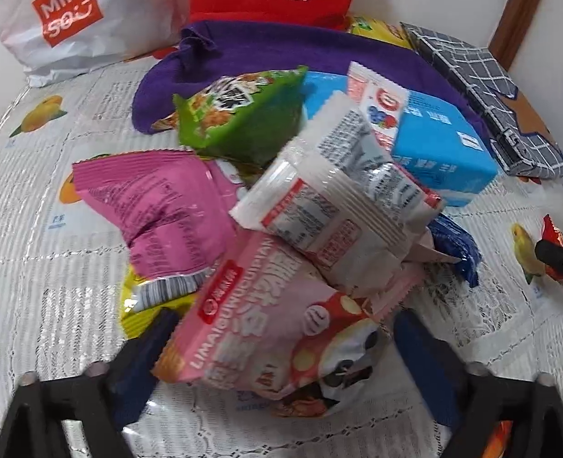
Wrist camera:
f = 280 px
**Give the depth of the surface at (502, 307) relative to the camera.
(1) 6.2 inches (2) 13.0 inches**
1

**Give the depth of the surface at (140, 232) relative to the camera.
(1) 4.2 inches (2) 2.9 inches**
1

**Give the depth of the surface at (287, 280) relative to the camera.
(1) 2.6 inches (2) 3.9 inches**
2

